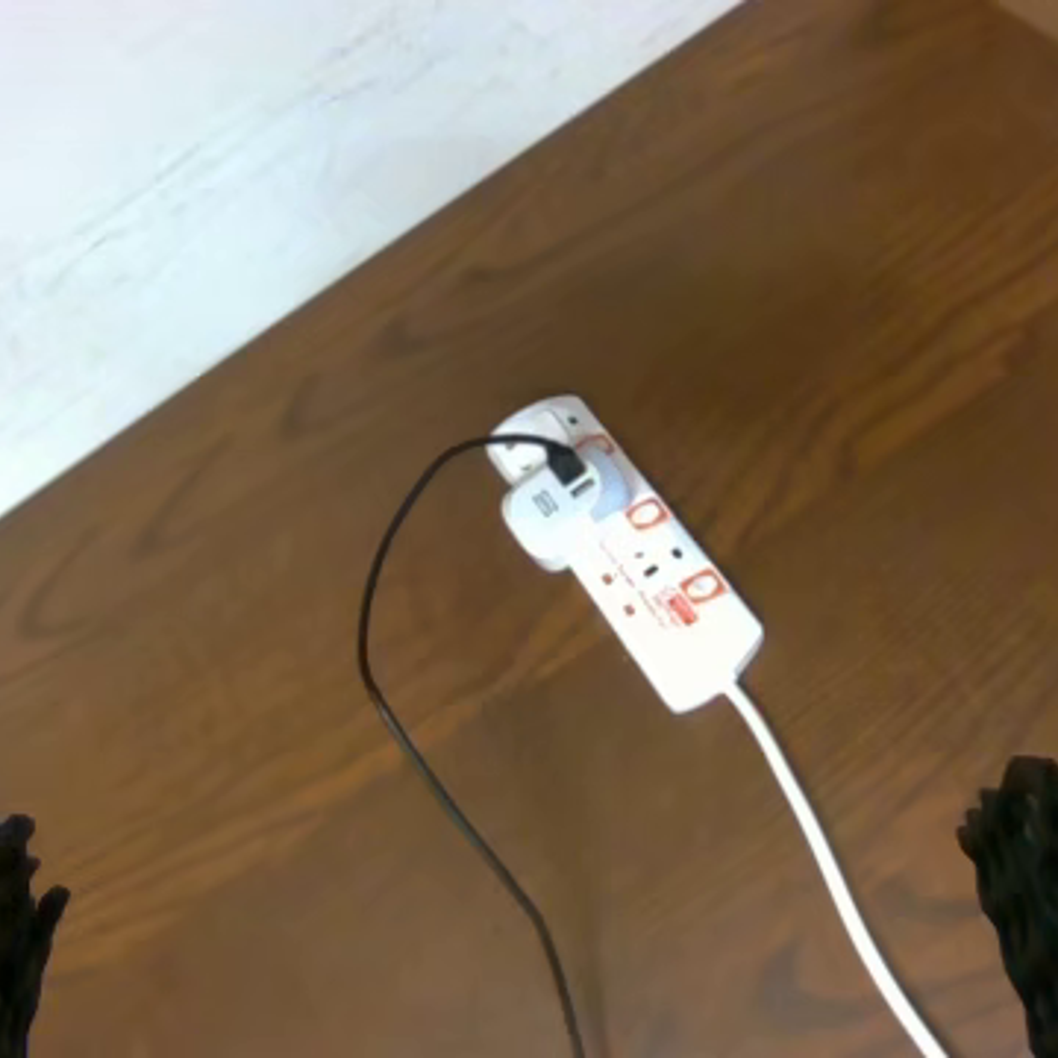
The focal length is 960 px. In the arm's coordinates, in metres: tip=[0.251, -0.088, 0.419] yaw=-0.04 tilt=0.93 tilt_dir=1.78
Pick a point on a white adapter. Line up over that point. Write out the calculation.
White adapter: pixel (595, 527)
Where the gripper would land: (749, 971)
Error right in the image ≈ -0.054 m
Error up in the image ≈ 0.223 m
Image right, in the arm's axes = (cos(yaw), sin(yaw)) = (cos(-0.04), sin(-0.04)) = (0.999, -0.040)
Image up, in the arm's axes = (-sin(yaw), cos(yaw)) = (0.040, 0.999)
Move = error right × image right + error up × image up = -0.054 × (0.999, -0.040) + 0.223 × (0.040, 0.999) = (-0.045, 0.225) m
Target = tip + move = (0.251, -0.088) + (-0.045, 0.225) = (0.206, 0.137) m
Length of the move = √((-0.045)² + 0.225²) = 0.229 m
Lined up before moving (within 0.02 m)? 0.229 ≥ 0.02, so no
